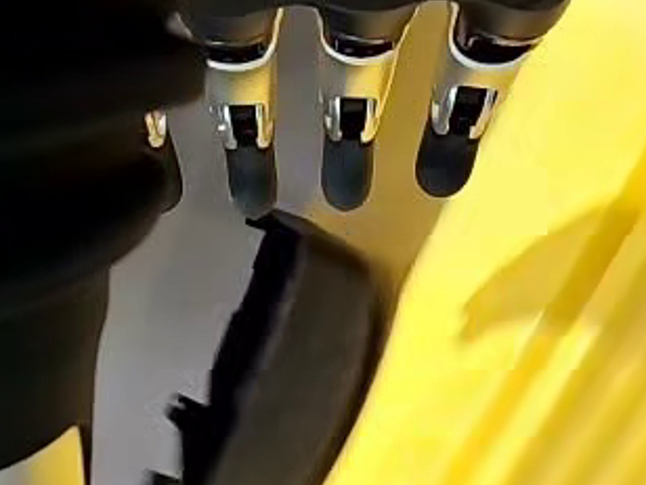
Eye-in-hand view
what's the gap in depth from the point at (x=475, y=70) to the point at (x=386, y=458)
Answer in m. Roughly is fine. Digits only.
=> 0.09
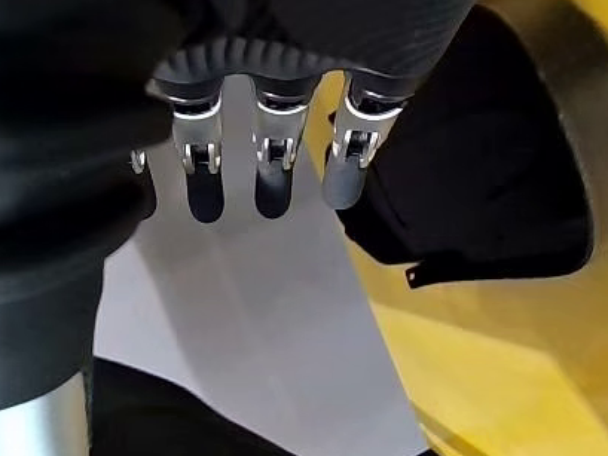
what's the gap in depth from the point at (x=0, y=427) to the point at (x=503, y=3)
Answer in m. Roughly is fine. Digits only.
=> 0.19
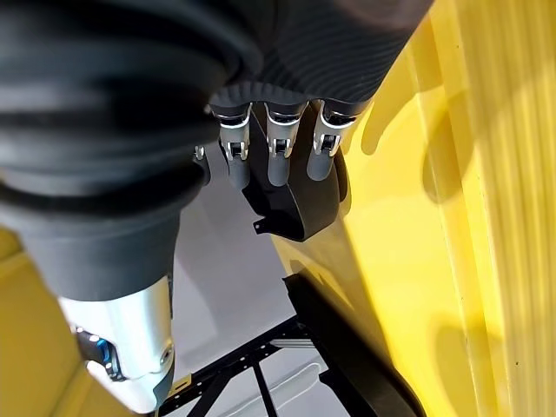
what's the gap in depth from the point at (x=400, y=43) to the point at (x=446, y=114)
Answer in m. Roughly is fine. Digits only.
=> 0.04
